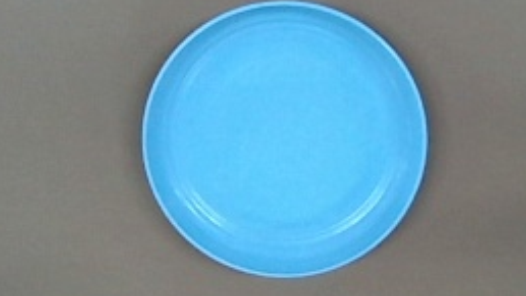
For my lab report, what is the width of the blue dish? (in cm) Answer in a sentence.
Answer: The blue dish has a width of 20.2 centimeters.
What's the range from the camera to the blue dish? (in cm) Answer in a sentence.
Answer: The distance from the camera to the blue dish is 57.0 centimeters.
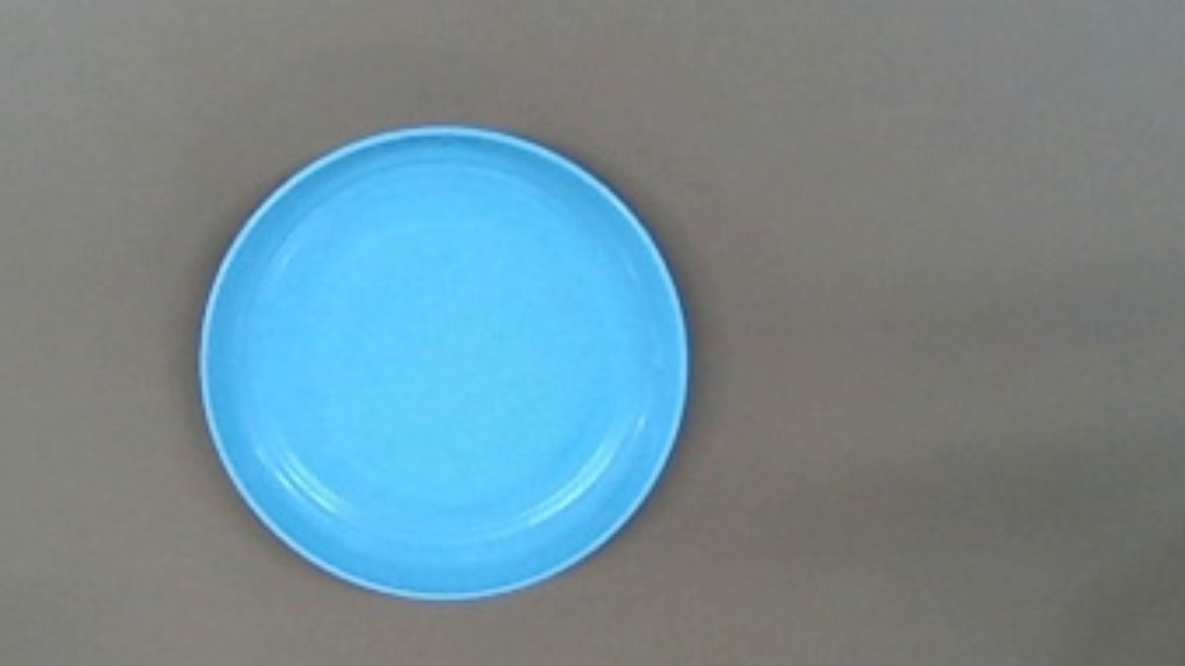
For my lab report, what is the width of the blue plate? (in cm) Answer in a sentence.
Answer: The blue plate has a width of 20.1 centimeters.
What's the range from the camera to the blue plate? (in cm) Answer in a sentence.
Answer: The distance from the camera to the blue plate is 56.9 centimeters.
